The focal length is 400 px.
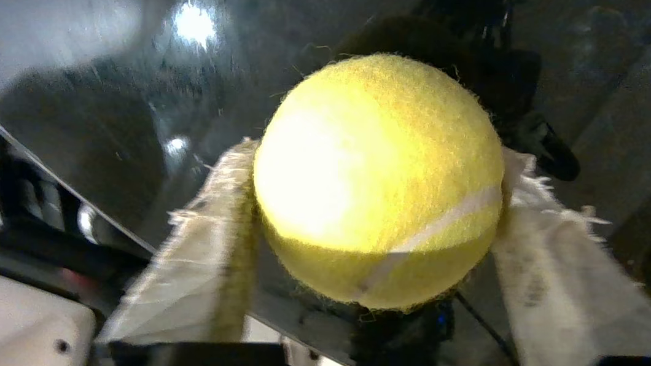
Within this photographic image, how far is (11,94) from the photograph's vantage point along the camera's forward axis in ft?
0.570

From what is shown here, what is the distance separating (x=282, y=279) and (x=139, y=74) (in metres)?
0.108

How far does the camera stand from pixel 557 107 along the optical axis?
0.118 meters

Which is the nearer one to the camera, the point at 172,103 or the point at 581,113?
the point at 581,113

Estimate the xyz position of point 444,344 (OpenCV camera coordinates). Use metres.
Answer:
(0.054, 0.073, 0.176)

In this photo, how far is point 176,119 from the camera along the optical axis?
15.7 cm

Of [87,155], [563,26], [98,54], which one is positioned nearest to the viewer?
[563,26]

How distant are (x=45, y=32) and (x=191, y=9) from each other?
66 mm

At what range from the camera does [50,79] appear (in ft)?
0.539

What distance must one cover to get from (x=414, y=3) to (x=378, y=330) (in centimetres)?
14.1

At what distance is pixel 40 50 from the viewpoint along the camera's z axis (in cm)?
15.8

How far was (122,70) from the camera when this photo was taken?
15.2 centimetres

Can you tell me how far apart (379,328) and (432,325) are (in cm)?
2.5

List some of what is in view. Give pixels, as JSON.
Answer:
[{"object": "fuzzy yellow-green tennis ball", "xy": [378, 183]}]

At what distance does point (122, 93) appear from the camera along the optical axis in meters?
0.158

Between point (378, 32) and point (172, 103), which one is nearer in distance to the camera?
point (378, 32)

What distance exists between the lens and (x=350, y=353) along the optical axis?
0.656 ft

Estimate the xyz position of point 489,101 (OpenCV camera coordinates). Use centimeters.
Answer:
(5.3, -2.6, 12.4)
